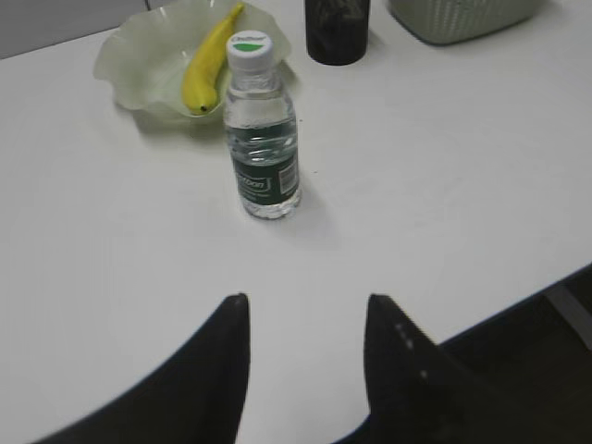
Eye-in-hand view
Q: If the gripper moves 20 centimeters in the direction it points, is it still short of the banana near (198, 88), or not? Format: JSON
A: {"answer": true}
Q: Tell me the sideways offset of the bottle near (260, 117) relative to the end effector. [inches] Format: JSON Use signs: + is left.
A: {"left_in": 1.2}
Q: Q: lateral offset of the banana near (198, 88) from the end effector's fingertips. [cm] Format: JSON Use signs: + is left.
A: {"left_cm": 10.3}
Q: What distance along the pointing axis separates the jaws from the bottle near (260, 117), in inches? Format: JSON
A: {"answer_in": 9.1}
